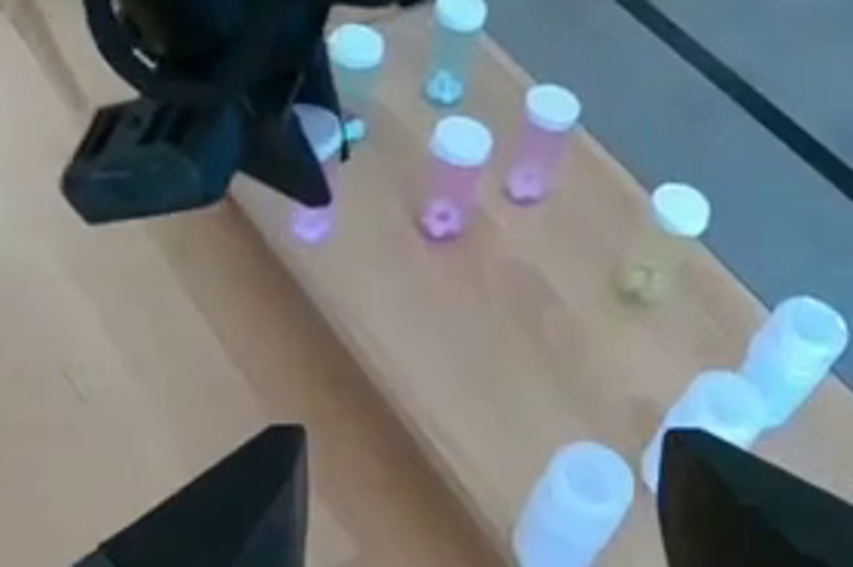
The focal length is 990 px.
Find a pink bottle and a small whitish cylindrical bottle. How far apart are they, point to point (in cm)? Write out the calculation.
Pink bottle: pixel (312, 230), depth ≈ 48.8 cm
Small whitish cylindrical bottle: pixel (583, 495), depth ≈ 35.0 cm
Difference across the image ≈ 14.9 cm
Depth difference = 48.8 − 35.0 = 13.8 cm
Straight-line distance = √(difference across the image² + depth difference²) = √(14.9² + 13.8²) = 20.3 cm
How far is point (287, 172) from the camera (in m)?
0.38
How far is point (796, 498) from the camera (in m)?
0.09
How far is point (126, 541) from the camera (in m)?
0.08
